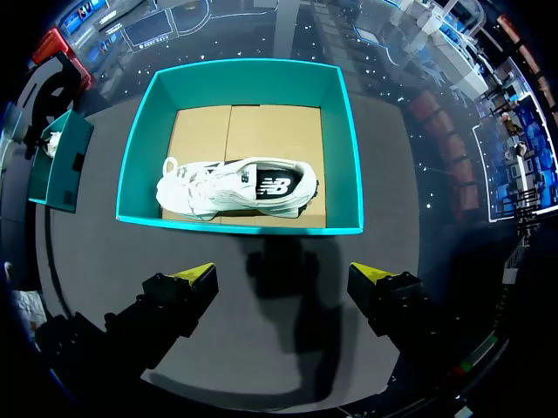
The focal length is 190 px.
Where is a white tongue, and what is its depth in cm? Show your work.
Position in the image: (245, 183)
Endpoints: (244, 167), (244, 197)
Span in pixels = 197 - 167 = 30 px
True span ≈ 4.4 cm
Depth = focal length × true span / span in pixels = 190 × 4.4 / 30 = 27.9 cm
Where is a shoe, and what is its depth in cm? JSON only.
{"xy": [275, 186], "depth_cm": 31.4}
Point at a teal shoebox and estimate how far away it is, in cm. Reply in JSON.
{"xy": [248, 82], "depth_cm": 31.6}
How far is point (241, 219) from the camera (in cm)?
35.6
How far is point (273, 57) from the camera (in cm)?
43.5
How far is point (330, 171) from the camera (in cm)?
34.2
